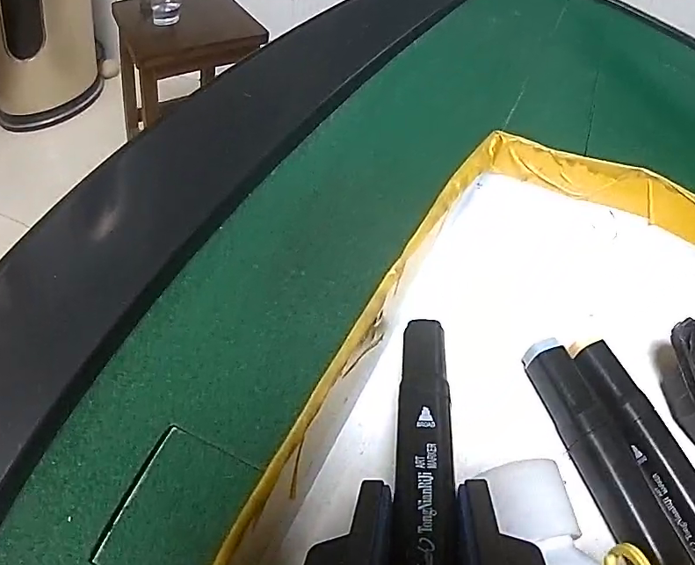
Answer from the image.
From the camera's point of view, is the point at 524,36 or the point at 421,373 farther away?
=> point at 524,36
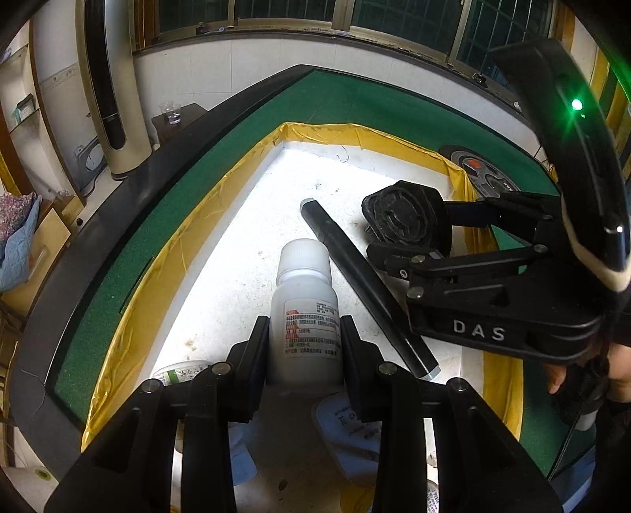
From the camera's point of view, is the point at 158,80 or the point at 424,351 farther away?
=> point at 158,80
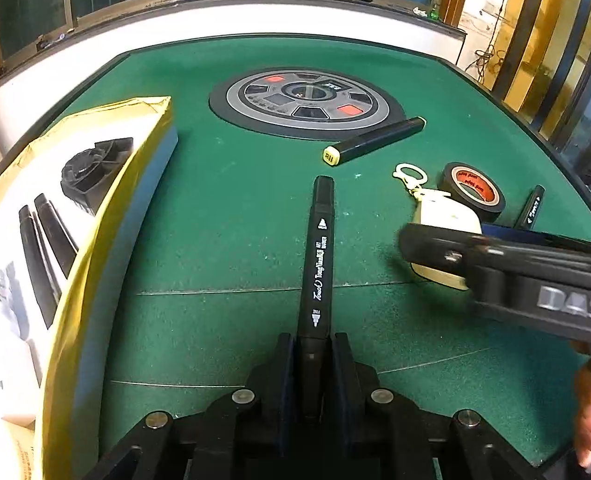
From the camera's point of view, is the point at 269,117 or the point at 460,55 farther away?
=> point at 460,55
